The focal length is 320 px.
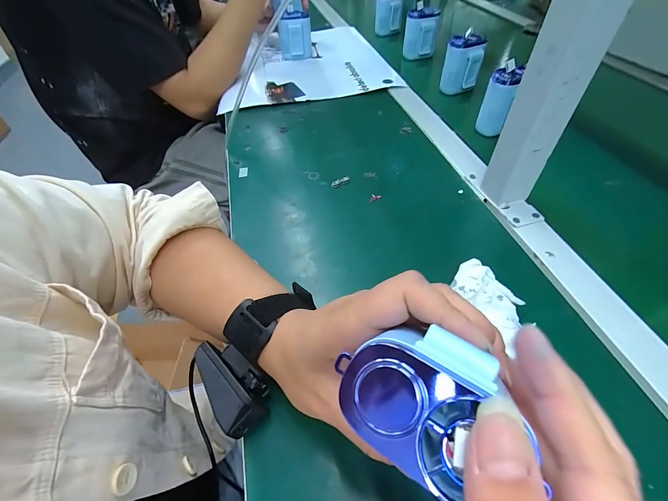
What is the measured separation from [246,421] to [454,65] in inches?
23.33

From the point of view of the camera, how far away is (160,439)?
0.747ft

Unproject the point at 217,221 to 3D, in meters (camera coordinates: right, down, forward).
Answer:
(-0.111, -0.028, 0.303)

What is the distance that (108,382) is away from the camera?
19.4 cm

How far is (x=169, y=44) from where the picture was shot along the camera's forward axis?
0.552 m

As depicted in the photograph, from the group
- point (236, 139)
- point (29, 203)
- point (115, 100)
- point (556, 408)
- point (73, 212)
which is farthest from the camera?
point (115, 100)

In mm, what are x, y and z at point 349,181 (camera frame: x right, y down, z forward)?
(20, -91, 413)

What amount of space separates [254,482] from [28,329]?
0.559 ft

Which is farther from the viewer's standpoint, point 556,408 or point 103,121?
point 103,121

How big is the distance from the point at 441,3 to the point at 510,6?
0.337 metres

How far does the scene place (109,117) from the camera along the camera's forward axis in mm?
657

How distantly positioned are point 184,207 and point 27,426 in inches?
6.86

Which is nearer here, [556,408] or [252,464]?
[556,408]

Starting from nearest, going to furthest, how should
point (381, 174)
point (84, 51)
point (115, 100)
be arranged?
point (381, 174) → point (84, 51) → point (115, 100)

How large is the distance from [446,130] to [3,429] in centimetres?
53.4

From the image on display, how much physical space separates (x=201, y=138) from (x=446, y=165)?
0.610m

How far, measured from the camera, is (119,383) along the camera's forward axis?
0.663ft

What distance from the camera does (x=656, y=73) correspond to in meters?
0.605

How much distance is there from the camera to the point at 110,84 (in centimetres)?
59.6

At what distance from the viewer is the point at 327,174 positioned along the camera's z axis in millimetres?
425

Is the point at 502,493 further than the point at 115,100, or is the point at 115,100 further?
the point at 115,100

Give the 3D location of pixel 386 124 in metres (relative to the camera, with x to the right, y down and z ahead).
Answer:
(0.084, -0.200, 0.504)

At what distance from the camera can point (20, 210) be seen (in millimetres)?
215
